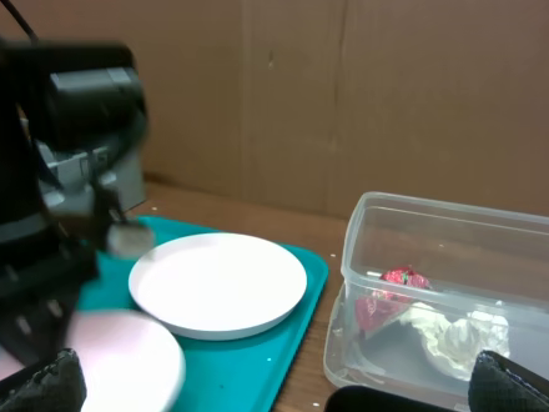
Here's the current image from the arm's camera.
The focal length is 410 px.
For the fingers to line up with the red wrapper at column 379, row 306, the hand should shift 3.0 inches to the right.
The large white plate at column 216, row 282 lies roughly 14.0 inches from the fingertips.
The scene depth at the red wrapper at column 379, row 306 is 11.9 inches.
